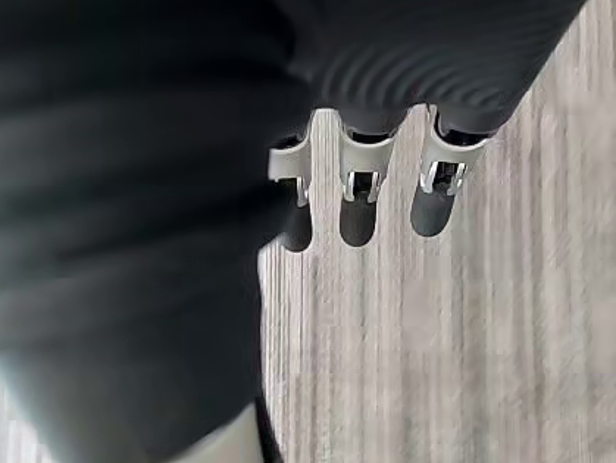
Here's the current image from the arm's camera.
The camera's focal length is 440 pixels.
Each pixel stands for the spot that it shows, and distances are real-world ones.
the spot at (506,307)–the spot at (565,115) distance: 25.5 cm.
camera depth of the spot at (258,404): 7.0 cm.
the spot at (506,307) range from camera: 56.3 cm.
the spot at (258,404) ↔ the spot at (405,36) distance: 6.4 cm.
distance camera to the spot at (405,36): 7.4 cm.
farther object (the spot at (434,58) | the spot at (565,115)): The spot at (565,115).
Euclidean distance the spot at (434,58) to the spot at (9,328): 7.5 cm.
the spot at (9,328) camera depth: 4.9 cm.
